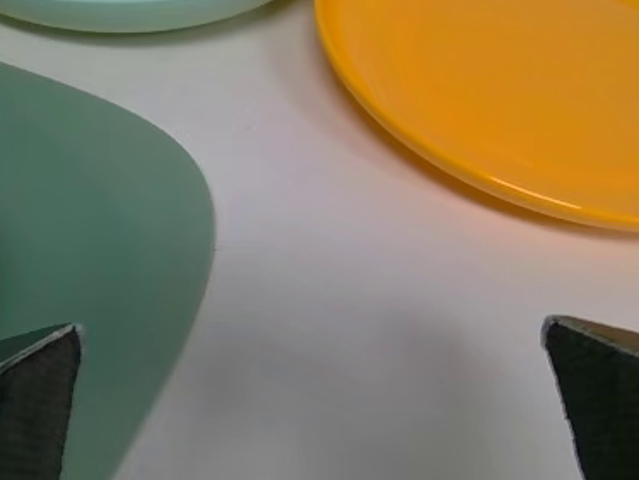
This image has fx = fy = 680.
The range from the camera to the spot at pixel x=416, y=451 is 16 cm.
Looking at the spot at pixel x=255, y=313 and the spot at pixel x=137, y=161, what sits nearer the lens is the spot at pixel x=255, y=313.
The spot at pixel x=255, y=313 lies at a distance from the spot at pixel x=619, y=292 of about 11 cm.
A string stretched from the spot at pixel x=421, y=333 to the spot at pixel x=416, y=451 would measure 4 cm.
Of the spot at pixel x=619, y=292 and the spot at pixel x=320, y=28, the camera is closer to the spot at pixel x=619, y=292.
